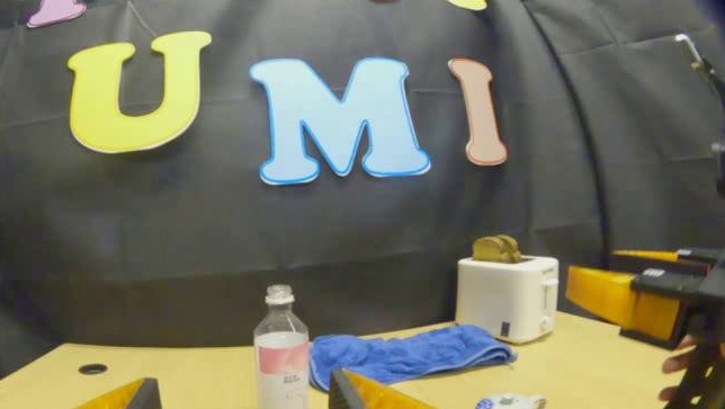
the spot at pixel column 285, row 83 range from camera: 0.734m
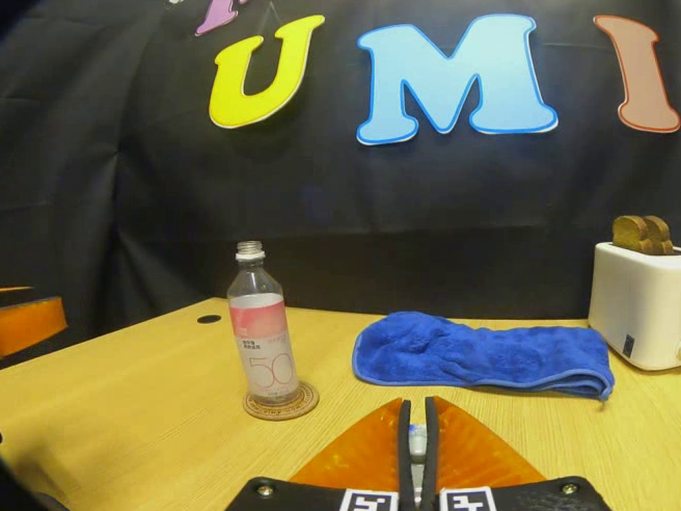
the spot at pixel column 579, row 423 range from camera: 0.208m
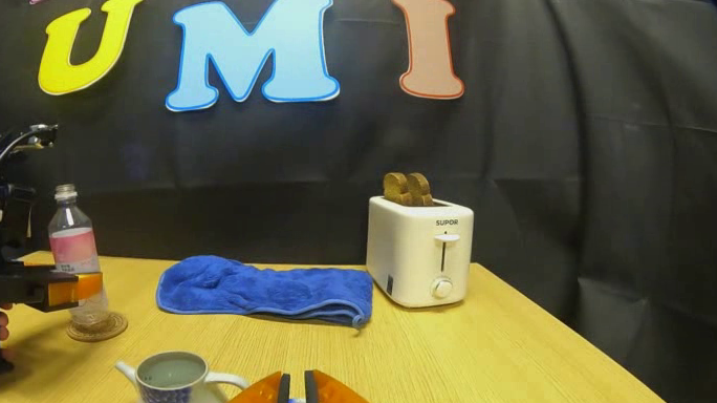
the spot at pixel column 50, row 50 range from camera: 0.482m
